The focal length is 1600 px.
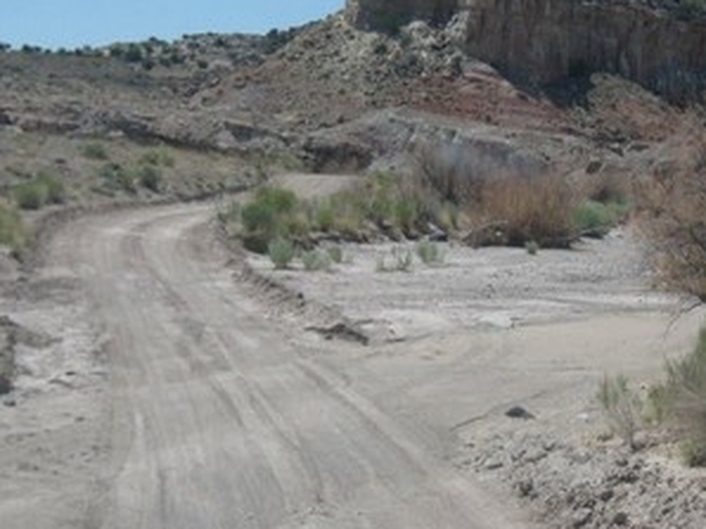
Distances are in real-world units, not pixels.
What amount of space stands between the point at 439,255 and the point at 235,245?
15.0 feet

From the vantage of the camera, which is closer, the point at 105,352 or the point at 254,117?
the point at 105,352

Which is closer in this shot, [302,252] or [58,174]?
[302,252]

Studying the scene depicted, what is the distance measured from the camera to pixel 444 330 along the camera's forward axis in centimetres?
2252

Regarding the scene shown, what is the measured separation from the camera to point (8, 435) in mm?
14776

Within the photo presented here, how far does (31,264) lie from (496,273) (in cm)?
909

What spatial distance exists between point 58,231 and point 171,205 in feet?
39.4

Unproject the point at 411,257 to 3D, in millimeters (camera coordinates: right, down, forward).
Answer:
(1233, -149, 34066)

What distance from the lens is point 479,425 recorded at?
50.1ft

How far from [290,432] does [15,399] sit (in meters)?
3.34

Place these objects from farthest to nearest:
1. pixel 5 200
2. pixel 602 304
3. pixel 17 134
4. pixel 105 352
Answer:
pixel 17 134 → pixel 5 200 → pixel 602 304 → pixel 105 352

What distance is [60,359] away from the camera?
64.1 feet

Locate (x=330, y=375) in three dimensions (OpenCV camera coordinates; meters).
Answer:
(-0.26, 1.29, 18.51)

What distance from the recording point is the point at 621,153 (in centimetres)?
6569

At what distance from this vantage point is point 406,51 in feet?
262

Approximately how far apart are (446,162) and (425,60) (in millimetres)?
30967

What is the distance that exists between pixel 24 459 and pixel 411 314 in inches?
442

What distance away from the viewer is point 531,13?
78140 mm

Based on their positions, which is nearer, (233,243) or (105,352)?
(105,352)

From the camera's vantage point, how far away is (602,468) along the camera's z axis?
12151 mm

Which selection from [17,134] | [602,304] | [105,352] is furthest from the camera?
[17,134]

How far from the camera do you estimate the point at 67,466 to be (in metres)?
13.5

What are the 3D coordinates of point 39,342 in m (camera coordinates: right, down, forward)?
(-4.02, 1.00, 20.53)
